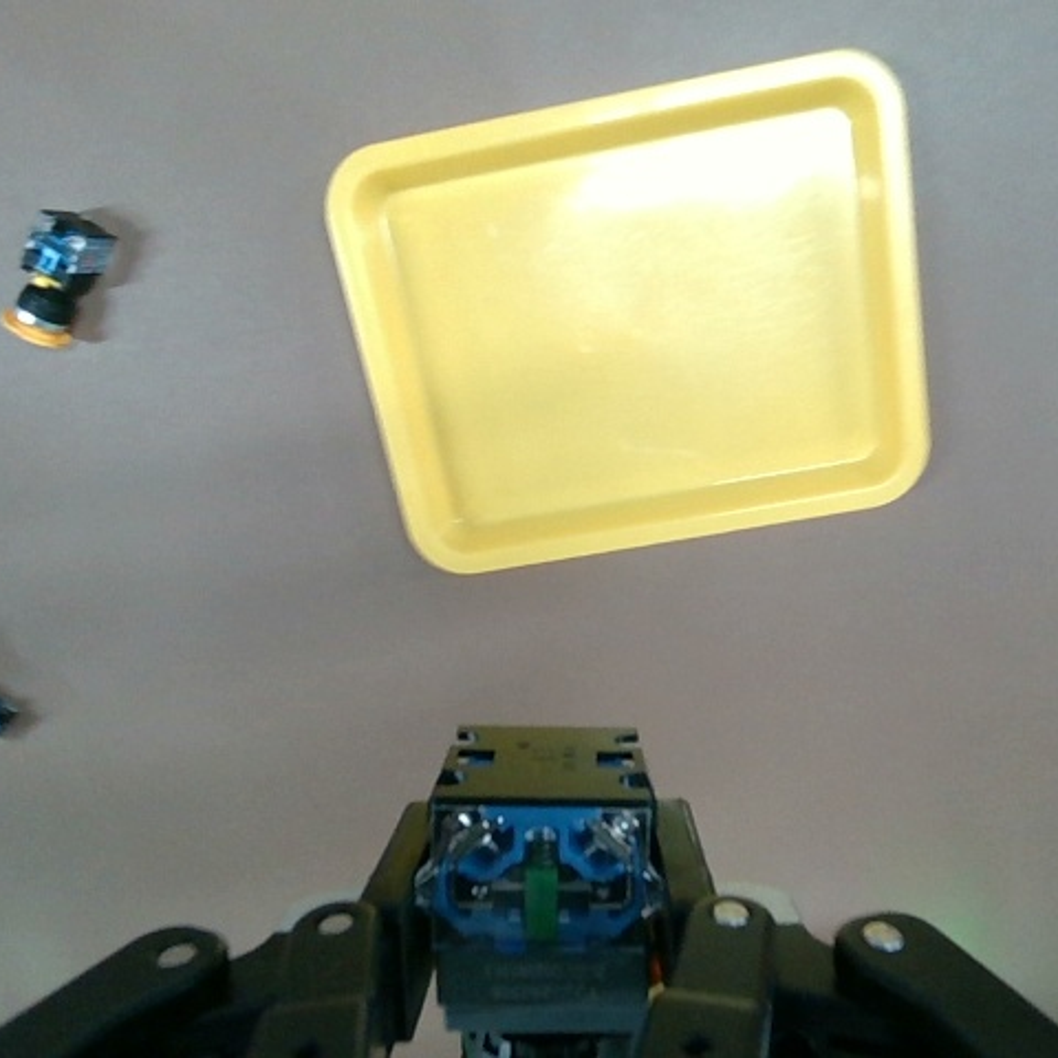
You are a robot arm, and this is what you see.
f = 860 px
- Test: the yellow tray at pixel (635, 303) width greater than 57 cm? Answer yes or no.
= no
